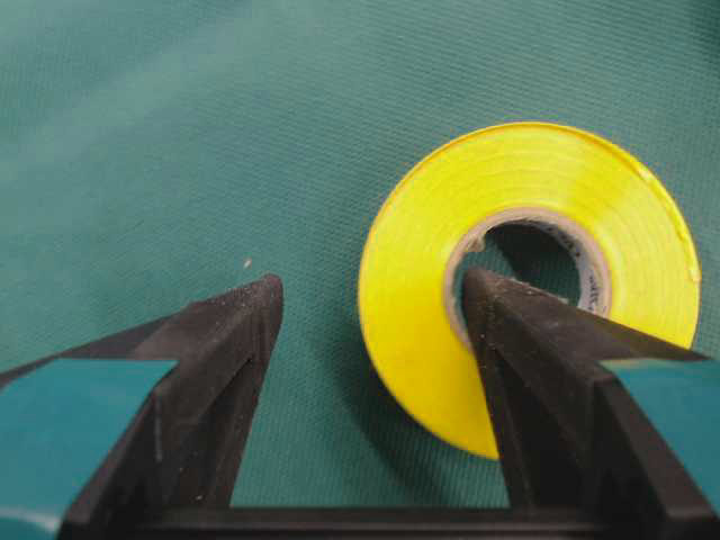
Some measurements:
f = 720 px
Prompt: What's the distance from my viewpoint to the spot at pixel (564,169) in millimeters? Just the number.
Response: 140

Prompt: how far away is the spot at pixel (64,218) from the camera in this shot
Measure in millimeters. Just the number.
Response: 178

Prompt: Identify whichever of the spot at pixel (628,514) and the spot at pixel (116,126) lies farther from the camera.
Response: spot at pixel (116,126)

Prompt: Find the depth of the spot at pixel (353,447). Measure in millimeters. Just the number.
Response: 173

